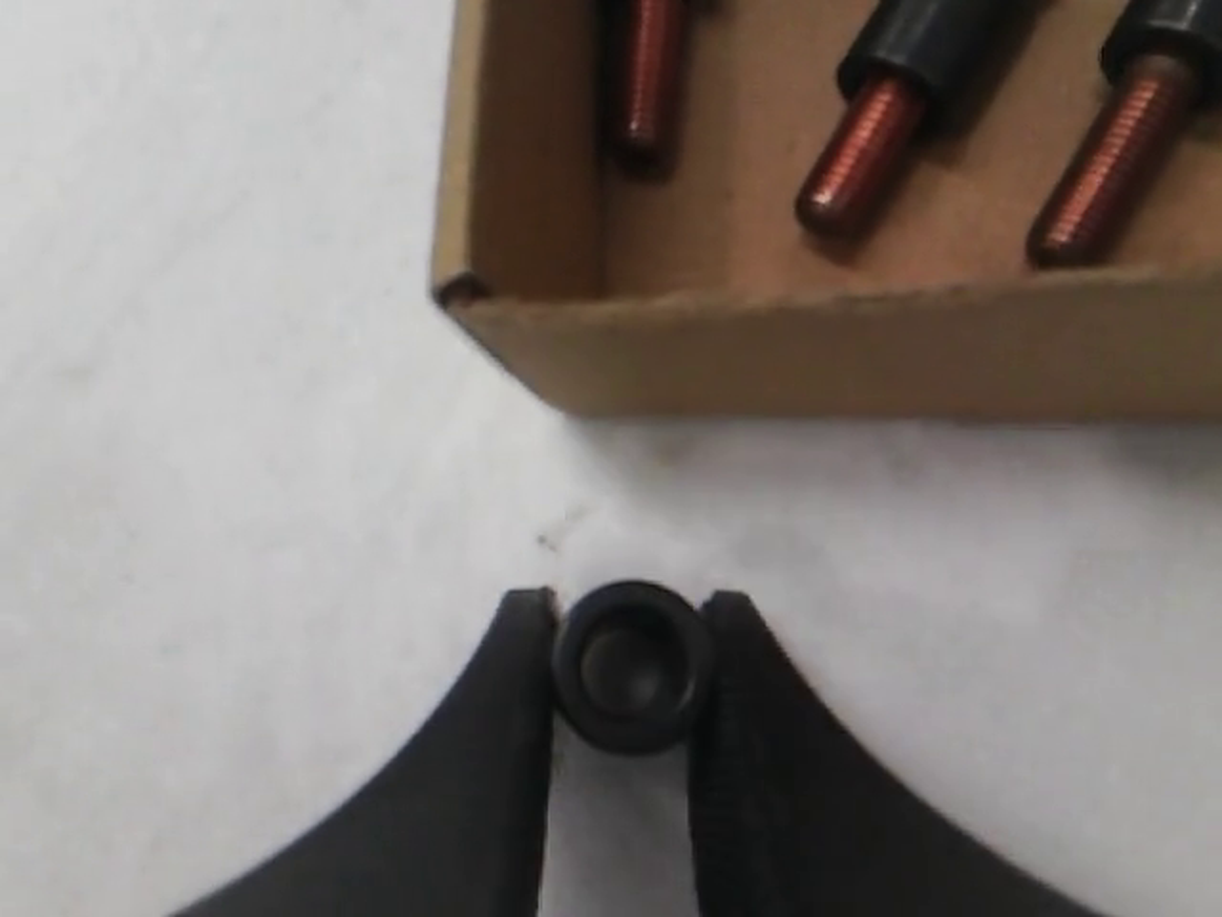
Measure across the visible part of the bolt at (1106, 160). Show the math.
True size ~ 1.0 cm
Edge pixels: (1082, 145), (1148, 185)
Apparent size = sqrt((1148 - 1082)**2 + (185 - 145)**2) = 77 px
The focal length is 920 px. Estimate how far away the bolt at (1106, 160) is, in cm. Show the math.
Depth = focal length * true size / apparent size = 920 * 1.0 / 77 = 11.9 cm
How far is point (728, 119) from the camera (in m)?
0.14
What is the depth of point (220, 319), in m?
0.15
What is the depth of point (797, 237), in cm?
13.2
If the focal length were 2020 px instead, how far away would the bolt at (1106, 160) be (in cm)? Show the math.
Depth = focal length * true size / apparent size = 2020 * 1.0 / 77 = 26.2 cm
